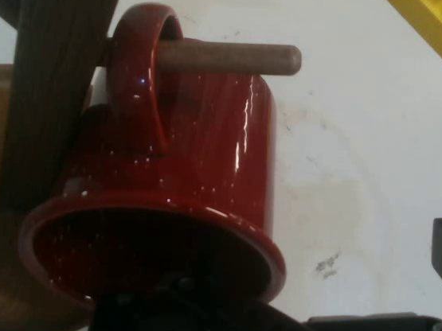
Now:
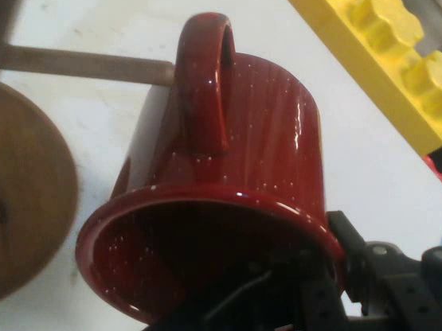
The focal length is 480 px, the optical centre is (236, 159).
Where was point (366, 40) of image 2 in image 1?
[441, 13]
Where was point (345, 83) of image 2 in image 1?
[431, 60]
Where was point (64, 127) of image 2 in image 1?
hidden
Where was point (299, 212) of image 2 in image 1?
moved
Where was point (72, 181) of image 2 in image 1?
hidden
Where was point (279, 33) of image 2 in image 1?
[358, 9]
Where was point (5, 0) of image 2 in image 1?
out of view
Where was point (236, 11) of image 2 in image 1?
out of view
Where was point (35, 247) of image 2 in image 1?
hidden
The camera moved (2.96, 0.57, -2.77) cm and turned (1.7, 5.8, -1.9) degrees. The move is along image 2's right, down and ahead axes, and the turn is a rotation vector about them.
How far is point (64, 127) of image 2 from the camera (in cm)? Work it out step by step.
Same point in image 1: hidden, so can't triangulate
Estimated depth: about 33.4 cm
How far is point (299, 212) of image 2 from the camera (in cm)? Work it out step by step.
Same point in image 1: it moved, so can't triangulate
Estimated depth: about 13.9 cm
